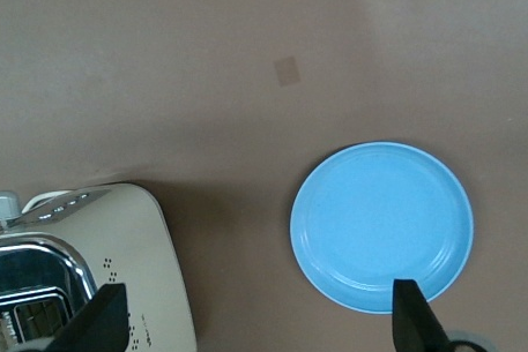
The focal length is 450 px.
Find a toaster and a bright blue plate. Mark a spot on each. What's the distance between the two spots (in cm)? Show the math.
Toaster: pixel (83, 239), depth ≈ 37.6 cm
Bright blue plate: pixel (381, 216), depth ≈ 50.3 cm
Offset in the image plane ≈ 27.7 cm
Depth offset = 50.3 - 37.6 = 12.7 cm
Distance = √(offset in the image plane² + depth offset²) = √(27.7² + 12.7²) = 30.5 cm
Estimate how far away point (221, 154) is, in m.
0.514
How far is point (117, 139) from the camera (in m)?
0.521
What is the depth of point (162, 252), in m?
0.483
